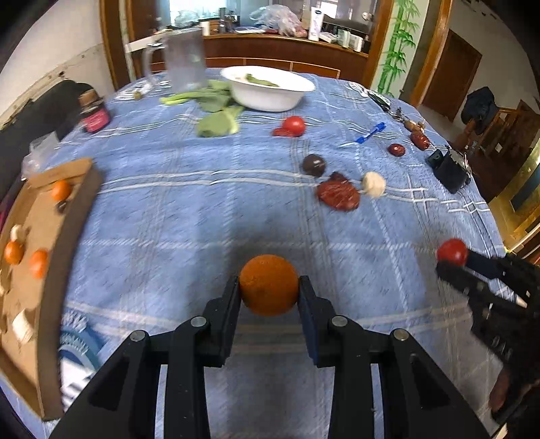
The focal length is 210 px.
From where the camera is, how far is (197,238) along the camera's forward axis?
17.0 centimetres

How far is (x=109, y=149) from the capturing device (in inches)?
9.28

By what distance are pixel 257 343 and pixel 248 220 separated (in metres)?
0.103

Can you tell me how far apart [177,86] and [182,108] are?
0.222ft

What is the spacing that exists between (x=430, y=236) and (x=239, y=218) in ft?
0.718

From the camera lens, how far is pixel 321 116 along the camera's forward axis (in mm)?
303

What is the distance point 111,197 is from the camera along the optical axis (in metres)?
0.189

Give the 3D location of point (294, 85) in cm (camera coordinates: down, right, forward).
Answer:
(-24.8, 4.5, 30.2)

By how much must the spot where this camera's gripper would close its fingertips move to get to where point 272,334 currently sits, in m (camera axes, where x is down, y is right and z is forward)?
(0.043, 0.003, 0.004)

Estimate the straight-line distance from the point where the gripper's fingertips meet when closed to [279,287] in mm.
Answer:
26

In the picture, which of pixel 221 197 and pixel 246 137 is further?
pixel 246 137

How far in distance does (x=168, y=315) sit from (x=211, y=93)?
336 mm

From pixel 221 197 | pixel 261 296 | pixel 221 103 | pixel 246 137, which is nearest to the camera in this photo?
pixel 261 296

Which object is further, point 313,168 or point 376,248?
point 313,168

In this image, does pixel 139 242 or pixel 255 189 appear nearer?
pixel 139 242

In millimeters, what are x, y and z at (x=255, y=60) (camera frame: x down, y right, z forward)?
(-693, -58, 657)

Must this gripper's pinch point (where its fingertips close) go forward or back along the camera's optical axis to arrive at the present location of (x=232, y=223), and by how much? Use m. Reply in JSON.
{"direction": "forward", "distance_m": 0.051}

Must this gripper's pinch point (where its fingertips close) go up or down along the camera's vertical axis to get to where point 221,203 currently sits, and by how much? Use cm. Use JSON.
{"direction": "up", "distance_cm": 5.7}

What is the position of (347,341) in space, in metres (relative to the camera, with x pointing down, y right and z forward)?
(0.041, 0.028, 0.062)

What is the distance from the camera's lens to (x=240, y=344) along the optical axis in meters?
0.129

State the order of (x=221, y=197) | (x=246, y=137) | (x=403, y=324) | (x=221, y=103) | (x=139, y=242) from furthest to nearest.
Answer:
1. (x=221, y=103)
2. (x=246, y=137)
3. (x=221, y=197)
4. (x=139, y=242)
5. (x=403, y=324)

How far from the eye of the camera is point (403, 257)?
176 millimetres

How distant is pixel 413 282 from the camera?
6.33 inches

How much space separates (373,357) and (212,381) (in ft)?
0.360

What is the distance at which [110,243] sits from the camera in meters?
0.159

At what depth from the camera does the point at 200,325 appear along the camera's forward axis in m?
0.072
